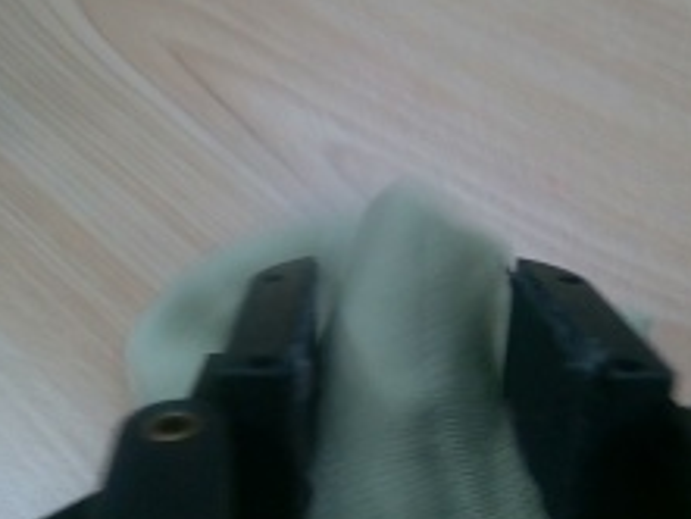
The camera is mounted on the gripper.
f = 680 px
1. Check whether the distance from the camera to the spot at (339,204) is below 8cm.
no
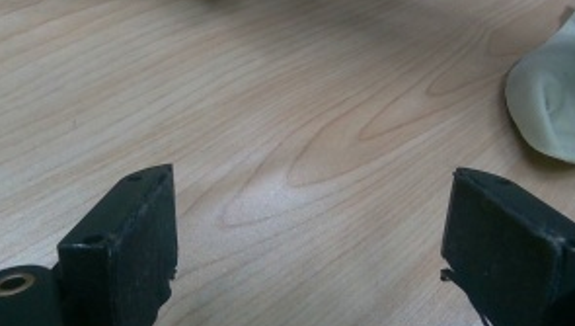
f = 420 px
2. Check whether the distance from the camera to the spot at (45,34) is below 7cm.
no
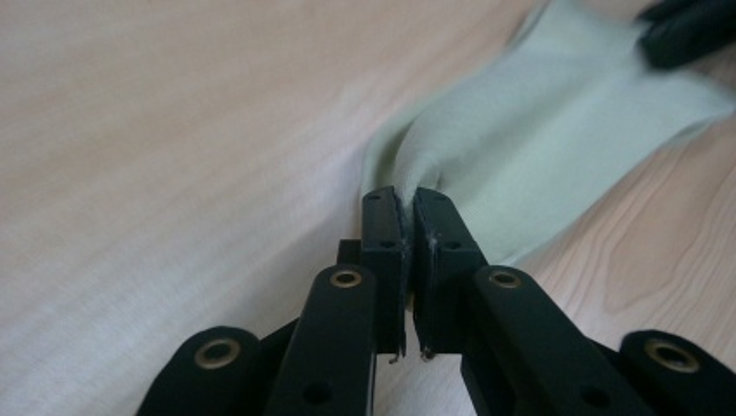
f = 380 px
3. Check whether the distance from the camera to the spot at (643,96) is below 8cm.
no
